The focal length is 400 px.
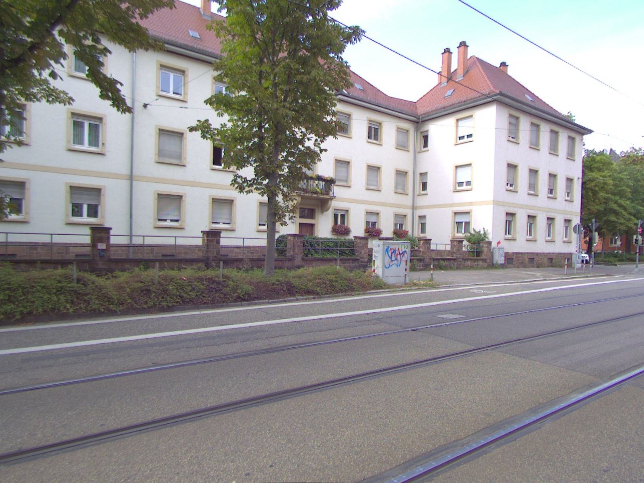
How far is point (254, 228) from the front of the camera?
21.8 meters

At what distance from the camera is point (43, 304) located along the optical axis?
23.5 feet

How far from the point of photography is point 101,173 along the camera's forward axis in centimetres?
1716

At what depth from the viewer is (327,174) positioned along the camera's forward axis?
23433 millimetres

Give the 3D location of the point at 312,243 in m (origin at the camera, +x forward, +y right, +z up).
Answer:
(17.46, -0.45, -0.08)

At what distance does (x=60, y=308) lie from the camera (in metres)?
7.22

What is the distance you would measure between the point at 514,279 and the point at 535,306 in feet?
26.3

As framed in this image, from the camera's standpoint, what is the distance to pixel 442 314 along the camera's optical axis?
813cm

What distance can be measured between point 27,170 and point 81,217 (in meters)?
2.61

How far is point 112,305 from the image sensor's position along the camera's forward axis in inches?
305

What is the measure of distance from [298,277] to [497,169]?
18.9m

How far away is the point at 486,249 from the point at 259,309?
20.0 meters

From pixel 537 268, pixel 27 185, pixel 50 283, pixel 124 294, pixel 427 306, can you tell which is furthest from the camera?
pixel 537 268

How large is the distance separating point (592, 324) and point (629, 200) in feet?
176

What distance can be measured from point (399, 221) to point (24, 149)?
22.6 metres

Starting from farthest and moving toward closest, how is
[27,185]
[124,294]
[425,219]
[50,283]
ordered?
[425,219] → [27,185] → [124,294] → [50,283]

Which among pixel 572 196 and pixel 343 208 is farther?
pixel 572 196

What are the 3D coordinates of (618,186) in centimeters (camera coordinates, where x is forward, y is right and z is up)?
(4659, 3365, 600)

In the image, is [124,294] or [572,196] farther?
[572,196]

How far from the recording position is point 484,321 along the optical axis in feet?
25.3

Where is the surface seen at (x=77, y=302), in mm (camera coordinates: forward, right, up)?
(7533, -4769, -1144)

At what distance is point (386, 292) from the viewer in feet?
37.2

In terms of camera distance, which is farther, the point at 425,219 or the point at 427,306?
the point at 425,219
